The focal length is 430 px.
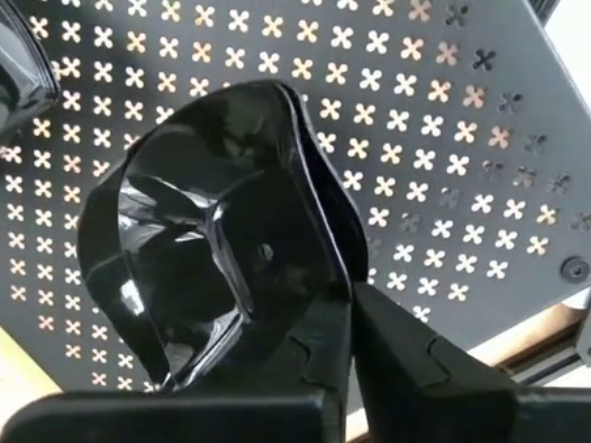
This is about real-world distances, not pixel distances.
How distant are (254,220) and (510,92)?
0.090m

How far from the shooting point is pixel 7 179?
0.533 feet

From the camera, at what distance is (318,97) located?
14.0 centimetres

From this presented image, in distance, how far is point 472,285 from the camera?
0.151 metres

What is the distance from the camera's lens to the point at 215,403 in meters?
0.035

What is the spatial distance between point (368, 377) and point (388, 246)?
7.4cm

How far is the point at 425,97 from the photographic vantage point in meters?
0.136

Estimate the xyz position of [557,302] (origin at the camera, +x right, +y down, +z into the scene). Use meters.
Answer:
(0.095, 0.029, 0.149)

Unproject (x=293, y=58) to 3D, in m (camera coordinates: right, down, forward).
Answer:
(0.000, -0.053, 0.138)

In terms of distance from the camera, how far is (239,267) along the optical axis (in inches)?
4.79

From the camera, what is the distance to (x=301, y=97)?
5.53 inches

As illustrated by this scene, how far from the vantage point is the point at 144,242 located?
4.99 inches

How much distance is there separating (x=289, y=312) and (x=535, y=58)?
10.8 cm

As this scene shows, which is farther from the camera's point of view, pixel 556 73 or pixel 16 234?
pixel 16 234

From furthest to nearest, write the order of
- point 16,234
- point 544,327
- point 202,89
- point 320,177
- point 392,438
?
point 544,327 → point 16,234 → point 202,89 → point 320,177 → point 392,438

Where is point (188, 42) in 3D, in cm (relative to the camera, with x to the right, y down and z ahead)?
(-3.5, -5.9, 14.1)

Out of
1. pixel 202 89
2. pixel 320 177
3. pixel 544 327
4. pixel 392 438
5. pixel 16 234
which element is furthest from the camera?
pixel 544 327

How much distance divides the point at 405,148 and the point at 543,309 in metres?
0.079

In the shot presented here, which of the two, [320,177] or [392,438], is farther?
[320,177]

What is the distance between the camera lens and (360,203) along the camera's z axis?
0.149 metres

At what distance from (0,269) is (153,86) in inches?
3.87

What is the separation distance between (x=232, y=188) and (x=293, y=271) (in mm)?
28

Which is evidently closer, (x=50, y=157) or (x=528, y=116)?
(x=528, y=116)
